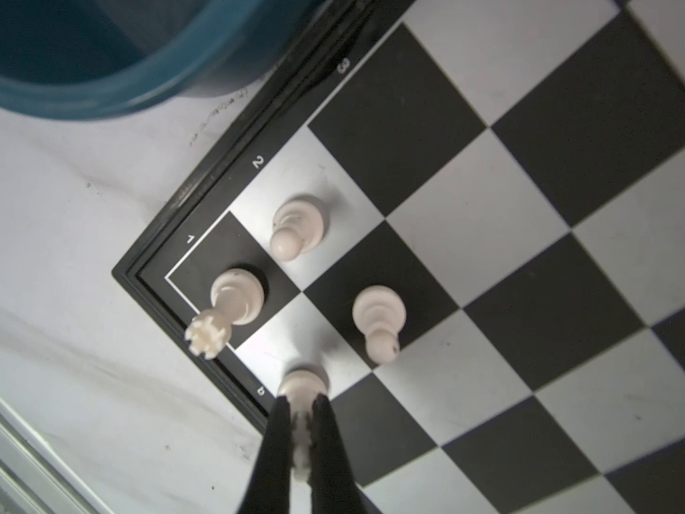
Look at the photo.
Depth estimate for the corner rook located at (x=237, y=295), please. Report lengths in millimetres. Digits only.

98

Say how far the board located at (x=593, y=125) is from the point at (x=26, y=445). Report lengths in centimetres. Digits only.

29.5

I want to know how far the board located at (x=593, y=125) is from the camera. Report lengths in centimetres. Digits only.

9.0

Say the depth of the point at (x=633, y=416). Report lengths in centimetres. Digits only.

11.5

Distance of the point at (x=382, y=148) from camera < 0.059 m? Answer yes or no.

No.

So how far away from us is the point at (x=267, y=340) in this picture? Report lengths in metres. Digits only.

0.114

